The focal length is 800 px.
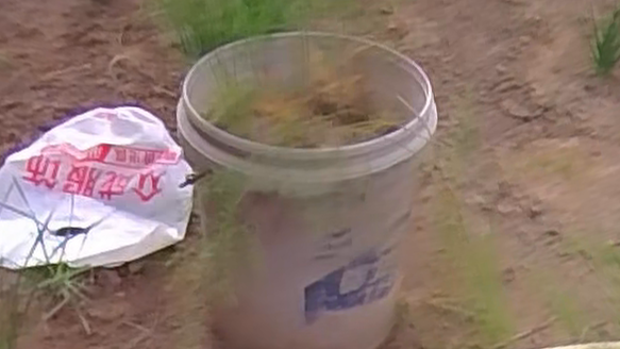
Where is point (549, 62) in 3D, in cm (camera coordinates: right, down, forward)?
(51.8, -24.3, 170.0)

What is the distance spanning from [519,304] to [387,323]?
210 millimetres

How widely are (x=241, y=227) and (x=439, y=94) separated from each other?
3.141 feet

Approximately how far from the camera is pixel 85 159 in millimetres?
1357

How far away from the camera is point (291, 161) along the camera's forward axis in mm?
830

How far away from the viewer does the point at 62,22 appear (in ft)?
6.34

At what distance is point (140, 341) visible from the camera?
1.11 meters

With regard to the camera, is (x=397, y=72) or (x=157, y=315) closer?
(x=397, y=72)

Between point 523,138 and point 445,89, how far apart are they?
22.4cm

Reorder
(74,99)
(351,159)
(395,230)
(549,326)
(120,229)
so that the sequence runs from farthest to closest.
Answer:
(74,99) → (120,229) → (549,326) → (395,230) → (351,159)

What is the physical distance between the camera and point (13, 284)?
1.18 metres

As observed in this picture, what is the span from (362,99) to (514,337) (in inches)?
15.14

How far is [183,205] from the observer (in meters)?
1.27

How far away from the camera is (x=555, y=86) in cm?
162.0

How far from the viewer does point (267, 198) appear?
2.848ft

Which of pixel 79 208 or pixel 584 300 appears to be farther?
pixel 79 208

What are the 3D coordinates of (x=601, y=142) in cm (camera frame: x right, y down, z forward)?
(54.7, -6.0, 147.6)

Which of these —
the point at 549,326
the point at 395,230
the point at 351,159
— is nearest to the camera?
the point at 351,159

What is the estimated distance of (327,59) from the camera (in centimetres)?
101.7

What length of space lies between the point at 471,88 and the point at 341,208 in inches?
33.01

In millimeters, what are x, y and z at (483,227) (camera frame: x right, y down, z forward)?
(278, 84, 1282)

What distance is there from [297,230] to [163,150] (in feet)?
1.73

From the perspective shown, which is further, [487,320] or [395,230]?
[487,320]
